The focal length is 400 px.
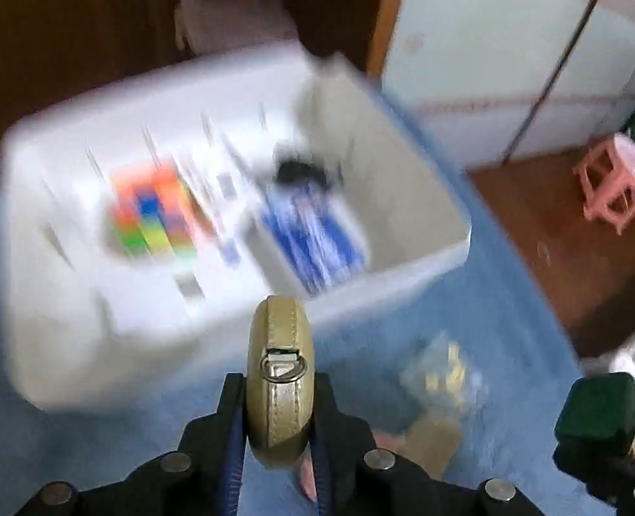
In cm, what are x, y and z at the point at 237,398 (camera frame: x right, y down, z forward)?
(-2.2, 3.8, 10.2)

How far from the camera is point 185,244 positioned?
311mm

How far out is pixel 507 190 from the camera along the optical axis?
1349mm

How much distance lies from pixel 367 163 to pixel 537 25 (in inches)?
35.13

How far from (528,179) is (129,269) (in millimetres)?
1526

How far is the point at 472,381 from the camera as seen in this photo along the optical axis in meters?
0.27

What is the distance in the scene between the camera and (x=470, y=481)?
0.848 feet

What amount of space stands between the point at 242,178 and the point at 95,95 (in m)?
1.10

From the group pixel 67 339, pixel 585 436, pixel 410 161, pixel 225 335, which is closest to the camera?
pixel 585 436

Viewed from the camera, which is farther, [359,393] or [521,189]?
[521,189]

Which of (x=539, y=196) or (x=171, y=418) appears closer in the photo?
(x=171, y=418)

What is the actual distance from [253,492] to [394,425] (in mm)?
115

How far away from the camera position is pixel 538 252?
4.031 ft

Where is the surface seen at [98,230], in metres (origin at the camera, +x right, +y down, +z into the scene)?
(-0.199, -0.028, 0.321)

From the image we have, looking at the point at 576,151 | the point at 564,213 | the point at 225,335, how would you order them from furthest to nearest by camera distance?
the point at 576,151
the point at 564,213
the point at 225,335

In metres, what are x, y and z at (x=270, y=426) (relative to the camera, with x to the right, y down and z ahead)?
(-0.011, 0.043, 0.095)

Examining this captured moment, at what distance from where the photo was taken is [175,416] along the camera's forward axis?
25.7 centimetres

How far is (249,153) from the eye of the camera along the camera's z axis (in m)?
0.38

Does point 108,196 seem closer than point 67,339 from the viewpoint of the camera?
No

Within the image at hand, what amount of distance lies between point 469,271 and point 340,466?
0.31 metres

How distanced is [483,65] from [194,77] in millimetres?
866

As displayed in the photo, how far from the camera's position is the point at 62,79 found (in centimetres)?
97.8

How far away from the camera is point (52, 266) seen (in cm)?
25.7
